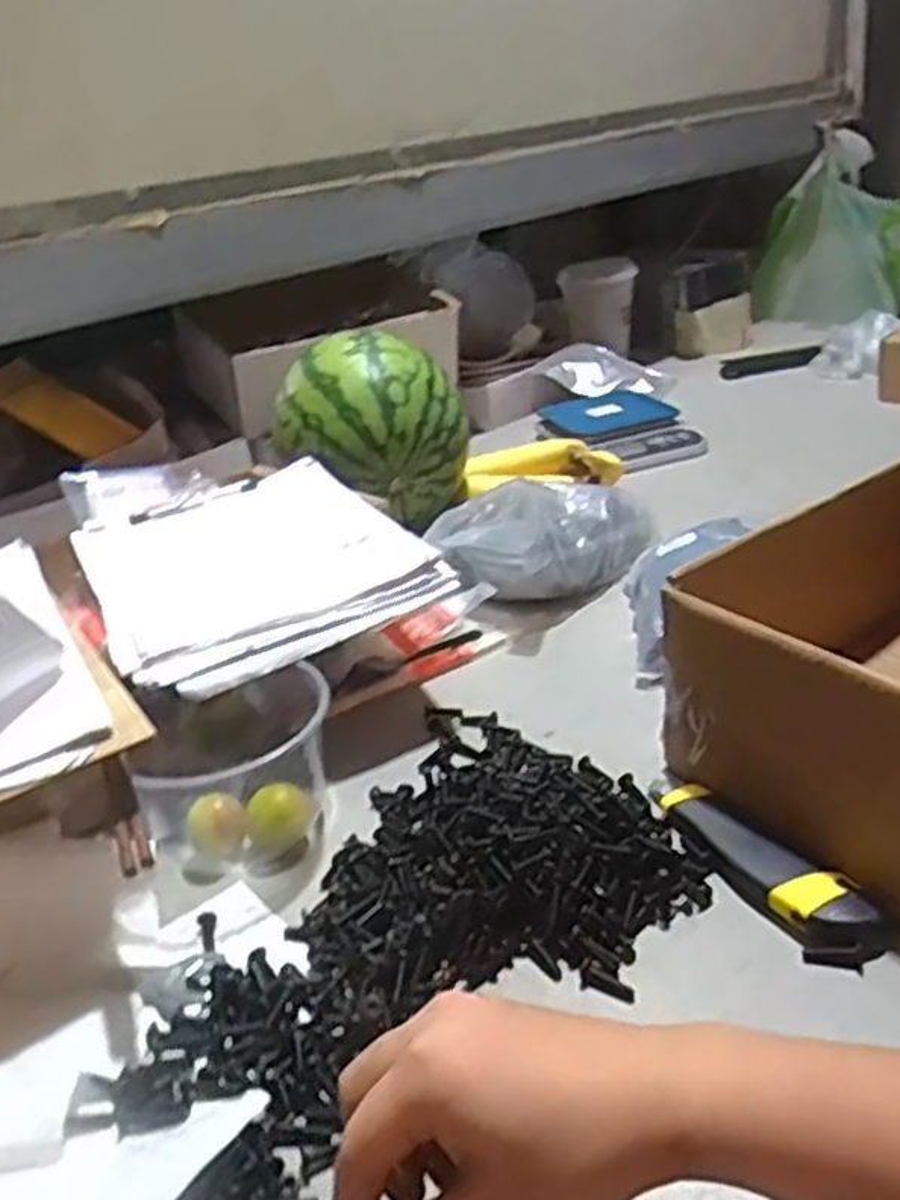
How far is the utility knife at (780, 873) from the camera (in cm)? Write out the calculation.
Opposite edges: (668, 780), (863, 969)
Real span across the view ≈ 14.8 cm
Span in pixels = √((863 − 668)² + (969 − 780)²) = 272 px
Focal length ≈ 980 px
Depth = focal length × real span ÷ span in pixels = 980 × 14.8 ÷ 272 = 53.3 cm
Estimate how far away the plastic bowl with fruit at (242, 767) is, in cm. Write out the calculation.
Opposite edges: (266, 675), (268, 901)
Real span across the view ≈ 14.1 cm
Span in pixels = √((268 − 266)² + (901 − 675)²) = 226 px
Depth = focal length × real span ÷ span in pixels = 980 × 14.1 ÷ 226 = 61.1 cm
